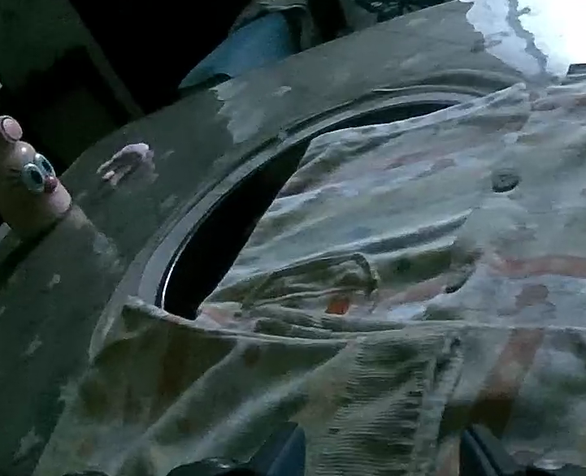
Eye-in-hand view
camera depth of the point at [536, 322] ... 8 inches
the point at [413, 306] z-depth ... 9 inches
the point at [54, 326] distance to camera ... 17 inches
